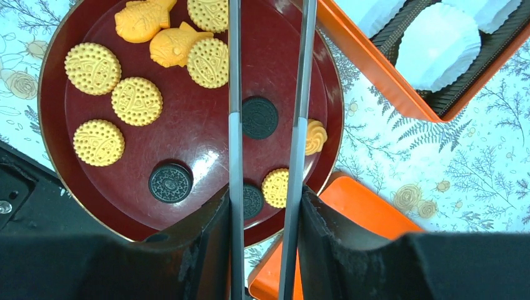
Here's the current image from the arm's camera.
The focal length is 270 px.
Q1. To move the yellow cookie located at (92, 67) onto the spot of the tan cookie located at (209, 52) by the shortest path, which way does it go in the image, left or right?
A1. right

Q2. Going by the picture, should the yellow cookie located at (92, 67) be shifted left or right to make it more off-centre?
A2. left

